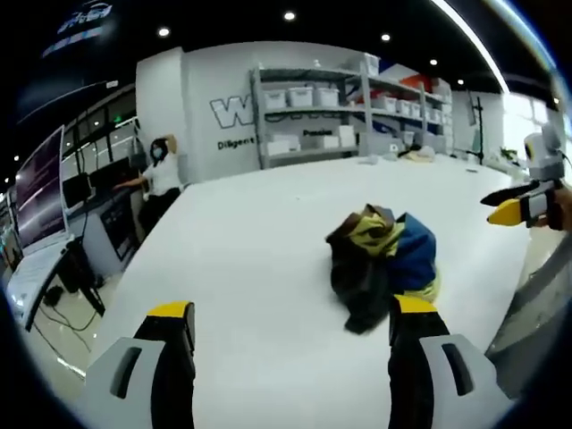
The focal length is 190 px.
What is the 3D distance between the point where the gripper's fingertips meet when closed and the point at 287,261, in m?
0.20

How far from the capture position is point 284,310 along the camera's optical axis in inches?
8.87

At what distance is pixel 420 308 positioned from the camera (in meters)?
0.07

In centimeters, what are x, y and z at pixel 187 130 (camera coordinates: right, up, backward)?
(-135.4, 109.2, -206.9)

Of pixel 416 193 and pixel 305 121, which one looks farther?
pixel 305 121

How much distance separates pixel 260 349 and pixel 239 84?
2956mm

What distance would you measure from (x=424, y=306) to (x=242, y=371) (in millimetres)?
184

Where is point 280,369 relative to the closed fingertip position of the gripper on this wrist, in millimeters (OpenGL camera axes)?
(-8, -111, -24)

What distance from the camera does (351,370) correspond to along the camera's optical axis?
0.447ft

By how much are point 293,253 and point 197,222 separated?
321mm

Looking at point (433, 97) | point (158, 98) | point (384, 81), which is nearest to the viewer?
point (158, 98)

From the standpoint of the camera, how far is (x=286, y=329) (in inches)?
7.78

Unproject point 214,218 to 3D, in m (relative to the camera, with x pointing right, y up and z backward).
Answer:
(-0.220, -0.014, -0.521)

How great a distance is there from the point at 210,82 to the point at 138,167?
5.006ft

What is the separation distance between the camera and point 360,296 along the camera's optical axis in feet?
0.64

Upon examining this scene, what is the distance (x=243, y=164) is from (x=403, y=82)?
3.94m

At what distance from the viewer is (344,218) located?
17.43 inches

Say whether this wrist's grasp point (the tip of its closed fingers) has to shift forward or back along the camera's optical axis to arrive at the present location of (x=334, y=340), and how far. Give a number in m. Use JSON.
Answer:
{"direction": "forward", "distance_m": 0.052}

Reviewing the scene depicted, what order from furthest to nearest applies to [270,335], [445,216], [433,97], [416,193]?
[433,97], [416,193], [445,216], [270,335]

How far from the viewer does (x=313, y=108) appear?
6.723 ft

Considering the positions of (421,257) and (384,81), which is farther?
(384,81)

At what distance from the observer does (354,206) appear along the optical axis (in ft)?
1.62

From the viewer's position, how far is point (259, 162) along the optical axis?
2713 mm

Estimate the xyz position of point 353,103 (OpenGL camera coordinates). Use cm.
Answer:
(92.4, 161.0, -232.0)

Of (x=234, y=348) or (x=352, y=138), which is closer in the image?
(x=234, y=348)

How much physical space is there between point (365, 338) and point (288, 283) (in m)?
0.14

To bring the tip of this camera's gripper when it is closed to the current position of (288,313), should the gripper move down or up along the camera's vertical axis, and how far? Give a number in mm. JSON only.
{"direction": "down", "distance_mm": 77}
